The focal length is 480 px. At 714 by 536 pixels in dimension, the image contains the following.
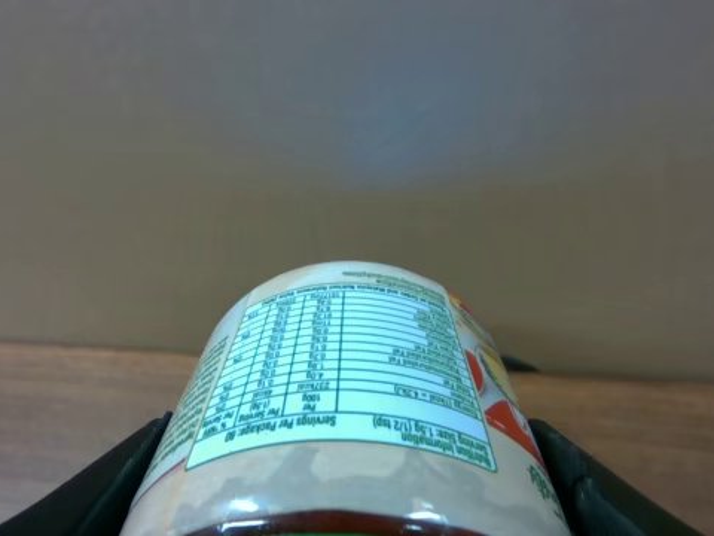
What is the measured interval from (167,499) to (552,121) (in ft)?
0.596

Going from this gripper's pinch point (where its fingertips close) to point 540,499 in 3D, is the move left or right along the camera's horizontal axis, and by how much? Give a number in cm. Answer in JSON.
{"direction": "right", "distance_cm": 2.6}

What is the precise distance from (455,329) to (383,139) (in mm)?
134

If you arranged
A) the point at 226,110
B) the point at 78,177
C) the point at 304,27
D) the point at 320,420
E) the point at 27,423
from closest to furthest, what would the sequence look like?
1. the point at 320,420
2. the point at 304,27
3. the point at 226,110
4. the point at 78,177
5. the point at 27,423

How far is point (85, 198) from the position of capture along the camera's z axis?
25.7cm

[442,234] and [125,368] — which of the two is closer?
[442,234]

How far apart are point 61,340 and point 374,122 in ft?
0.950

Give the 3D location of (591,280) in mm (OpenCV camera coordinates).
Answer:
(111, 6, 229)

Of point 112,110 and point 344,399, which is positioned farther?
point 112,110

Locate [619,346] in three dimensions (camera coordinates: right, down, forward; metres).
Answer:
(0.136, 0.041, 0.251)

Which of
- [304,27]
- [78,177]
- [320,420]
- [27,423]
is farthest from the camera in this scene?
[27,423]

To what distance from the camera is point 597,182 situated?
19.9cm

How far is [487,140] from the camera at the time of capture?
19.7cm

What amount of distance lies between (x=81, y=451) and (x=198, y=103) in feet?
0.688

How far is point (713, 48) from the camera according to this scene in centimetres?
16.1

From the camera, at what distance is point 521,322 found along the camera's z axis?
25.4 centimetres

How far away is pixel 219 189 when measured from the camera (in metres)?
0.237

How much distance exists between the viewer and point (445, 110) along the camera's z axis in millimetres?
192

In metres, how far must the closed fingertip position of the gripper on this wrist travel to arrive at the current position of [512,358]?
0.202

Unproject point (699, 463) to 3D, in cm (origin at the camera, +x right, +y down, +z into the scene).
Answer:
(16.1, 9.2, 22.8)

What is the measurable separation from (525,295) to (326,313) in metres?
0.183

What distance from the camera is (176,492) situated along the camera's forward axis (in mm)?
62

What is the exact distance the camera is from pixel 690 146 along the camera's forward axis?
0.599 feet

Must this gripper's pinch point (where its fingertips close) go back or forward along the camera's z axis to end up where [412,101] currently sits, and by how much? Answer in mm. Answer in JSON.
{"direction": "forward", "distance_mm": 97}

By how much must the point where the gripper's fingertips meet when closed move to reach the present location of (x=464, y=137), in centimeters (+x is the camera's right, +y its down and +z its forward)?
(4.6, -8.8, 10.3)

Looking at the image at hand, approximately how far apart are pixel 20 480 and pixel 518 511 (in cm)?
30.3

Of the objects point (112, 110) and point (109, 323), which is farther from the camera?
point (109, 323)
